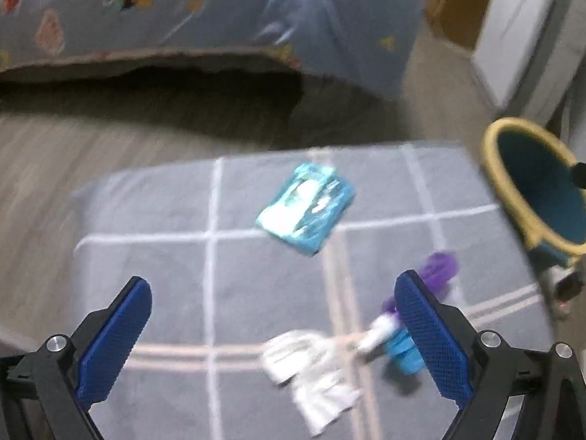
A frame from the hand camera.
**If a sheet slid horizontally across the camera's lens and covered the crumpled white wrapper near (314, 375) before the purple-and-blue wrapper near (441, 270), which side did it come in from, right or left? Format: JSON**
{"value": "left"}

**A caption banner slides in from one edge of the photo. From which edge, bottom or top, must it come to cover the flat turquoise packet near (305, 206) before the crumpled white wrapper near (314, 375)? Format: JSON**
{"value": "top"}

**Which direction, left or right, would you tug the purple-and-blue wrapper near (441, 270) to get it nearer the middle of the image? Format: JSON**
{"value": "left"}

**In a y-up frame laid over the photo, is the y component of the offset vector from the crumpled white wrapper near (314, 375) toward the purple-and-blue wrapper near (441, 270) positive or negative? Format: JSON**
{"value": "positive"}

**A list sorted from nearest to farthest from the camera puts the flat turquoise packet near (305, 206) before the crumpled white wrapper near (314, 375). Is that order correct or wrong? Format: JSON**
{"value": "wrong"}

